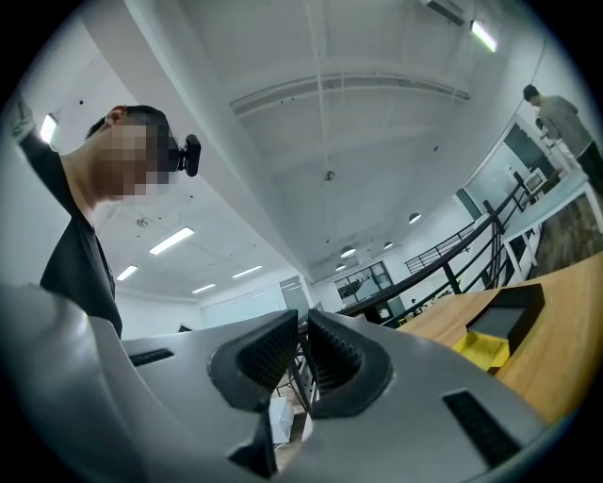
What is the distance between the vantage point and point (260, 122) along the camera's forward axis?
5.667 ft

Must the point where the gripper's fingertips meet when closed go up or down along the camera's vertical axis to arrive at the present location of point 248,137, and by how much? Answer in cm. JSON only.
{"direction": "up", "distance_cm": 166.0}

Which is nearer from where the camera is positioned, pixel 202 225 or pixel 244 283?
pixel 202 225

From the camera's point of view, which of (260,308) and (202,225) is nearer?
(202,225)

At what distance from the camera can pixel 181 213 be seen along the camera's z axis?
2.625 meters

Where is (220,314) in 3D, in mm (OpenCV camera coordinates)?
(-3759, 3409, 5574)

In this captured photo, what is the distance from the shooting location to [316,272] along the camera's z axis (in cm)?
720.6

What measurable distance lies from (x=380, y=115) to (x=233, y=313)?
8.080 meters

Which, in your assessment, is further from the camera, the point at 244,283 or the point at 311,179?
the point at 244,283

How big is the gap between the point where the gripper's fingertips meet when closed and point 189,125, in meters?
1.056

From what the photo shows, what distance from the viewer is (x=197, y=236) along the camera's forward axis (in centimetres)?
345.1

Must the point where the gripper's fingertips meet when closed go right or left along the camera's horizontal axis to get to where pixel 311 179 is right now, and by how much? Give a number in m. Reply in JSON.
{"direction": "right", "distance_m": 0.219}

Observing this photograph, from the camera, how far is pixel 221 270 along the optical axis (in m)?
5.769

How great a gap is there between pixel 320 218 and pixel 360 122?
115.92 inches

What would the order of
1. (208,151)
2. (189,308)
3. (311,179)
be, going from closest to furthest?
(208,151) < (311,179) < (189,308)

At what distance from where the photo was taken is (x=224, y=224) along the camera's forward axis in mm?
3562

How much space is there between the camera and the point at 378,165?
129.06 inches

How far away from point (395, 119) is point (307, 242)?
15.495 feet

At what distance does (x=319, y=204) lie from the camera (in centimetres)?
398.4

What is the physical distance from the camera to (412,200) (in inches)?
203.96

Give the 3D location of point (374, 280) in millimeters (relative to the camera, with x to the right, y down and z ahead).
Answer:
(3922, 2196, 7101)

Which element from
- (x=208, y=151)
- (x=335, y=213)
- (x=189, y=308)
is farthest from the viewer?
(x=189, y=308)

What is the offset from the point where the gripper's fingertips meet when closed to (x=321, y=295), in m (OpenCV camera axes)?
(1.059, 2.930, 7.219)

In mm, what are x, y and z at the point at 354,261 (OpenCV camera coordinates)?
(2767, 1139, 7207)

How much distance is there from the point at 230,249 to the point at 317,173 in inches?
147.72

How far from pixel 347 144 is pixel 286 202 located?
6.276ft

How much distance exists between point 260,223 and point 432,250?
763.0cm
